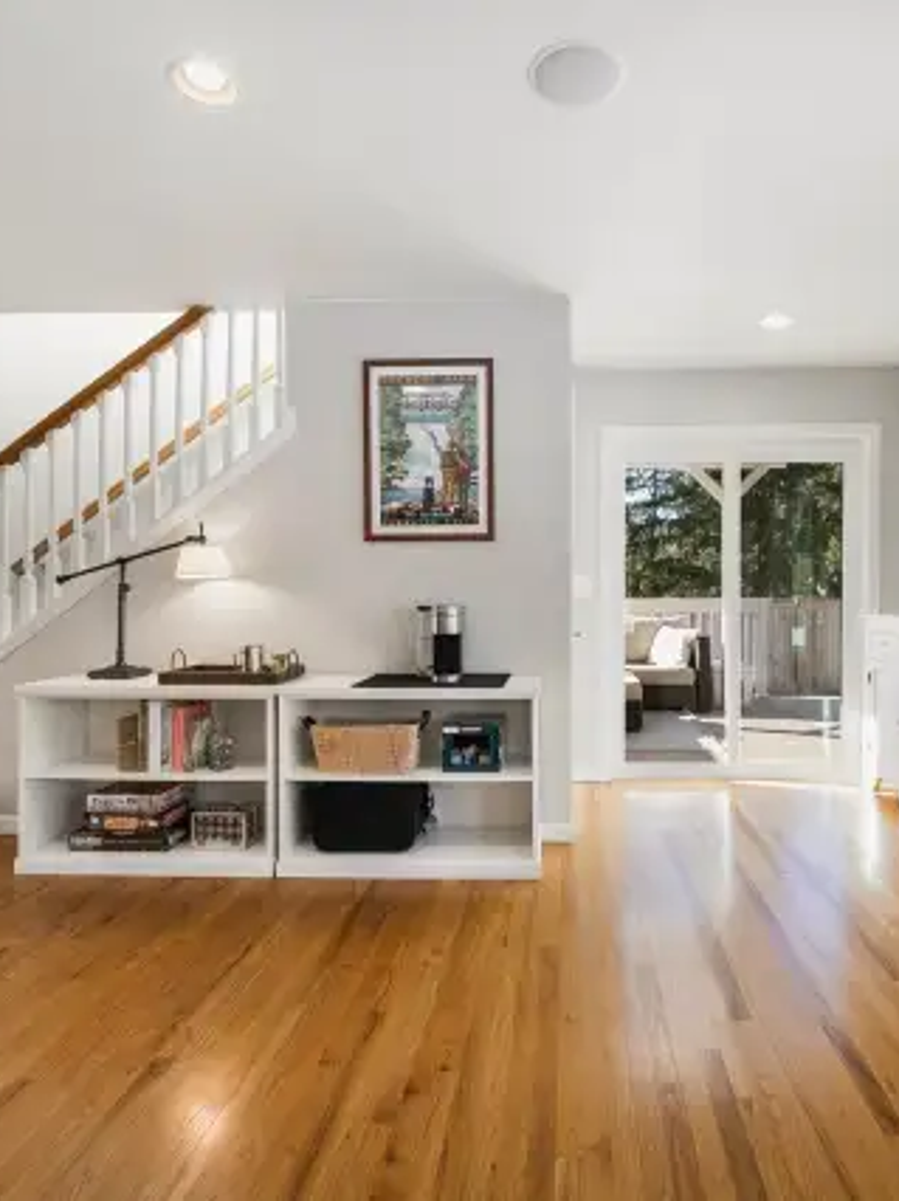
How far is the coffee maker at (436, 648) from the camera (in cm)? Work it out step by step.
Edge pixels: (439, 603), (440, 682)
Actual span: about 33.6 cm
Apparent span = sqrt((440 - 439)^2 + (682 - 603)^2) = 79 px
Focal length: about 900 px
Distance from the camera = focal length * actual span / apparent span = 900 * 33.6 / 79 = 382.8 cm
